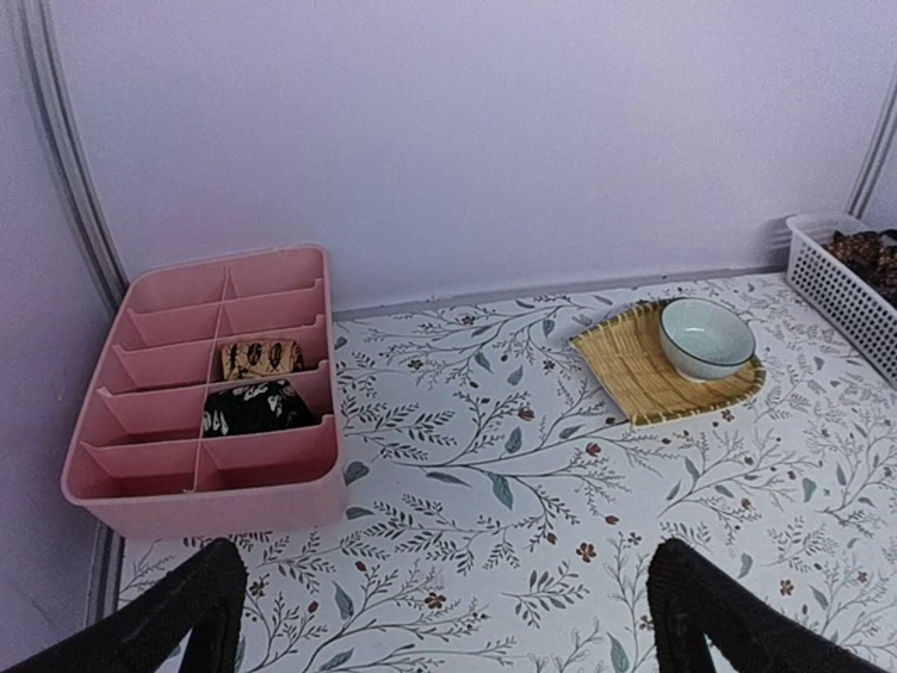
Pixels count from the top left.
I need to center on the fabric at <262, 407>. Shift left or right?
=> left
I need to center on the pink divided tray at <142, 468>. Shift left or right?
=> left
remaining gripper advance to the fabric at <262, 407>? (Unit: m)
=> approx. 0.236 m
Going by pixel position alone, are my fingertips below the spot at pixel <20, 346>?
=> yes
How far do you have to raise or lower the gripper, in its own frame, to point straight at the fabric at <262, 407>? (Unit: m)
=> down by 0.124 m
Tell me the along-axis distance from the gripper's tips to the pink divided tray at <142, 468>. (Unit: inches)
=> approx. 7.7 in
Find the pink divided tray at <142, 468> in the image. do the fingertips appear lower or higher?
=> lower
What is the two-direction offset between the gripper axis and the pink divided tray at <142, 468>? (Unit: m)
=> left by 0.260 m, then down by 0.168 m
